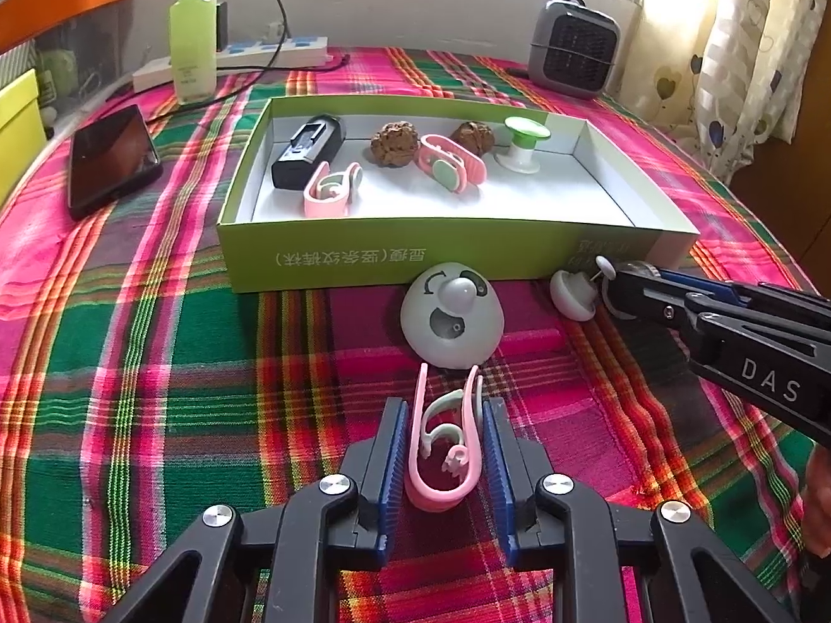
Input: which direction does the green bottle at pixel column 192, row 57 need to be dragged to reach the pink clip at pixel column 456, row 168, right or left?
a: left
b: right
Output: b
Input: left or right: which way must the grey heater at pixel column 575, row 40 shift to be centred horizontally in the frame?
a: left
b: right
Output: a
Input: Across the image, toward the green bottle at pixel column 192, row 57, which way does the green-topped white spool at pixel column 526, row 134 need to go? Left or right?
a: right
b: left
Output: b
Input: When the green-topped white spool at pixel column 526, row 134 is moved to the grey heater at pixel column 575, row 40, is the motion up or down in the image?
a: down
b: up
Output: b
Input: With the camera as the reference point, is the green-topped white spool at pixel column 526, row 134 farther or closer than the grey heater at pixel column 575, row 40?
a: farther
b: closer
Output: b
